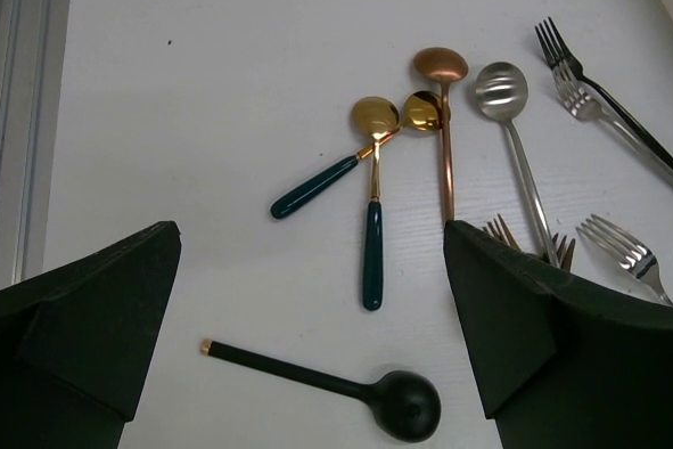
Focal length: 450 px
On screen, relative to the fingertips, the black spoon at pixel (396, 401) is lower.
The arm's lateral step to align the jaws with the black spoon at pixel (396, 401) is 5 cm to the right.
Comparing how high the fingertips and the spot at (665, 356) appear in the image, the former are higher.
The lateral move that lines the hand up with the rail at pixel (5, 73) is 30 cm to the left.
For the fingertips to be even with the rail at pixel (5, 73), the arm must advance 26 cm.
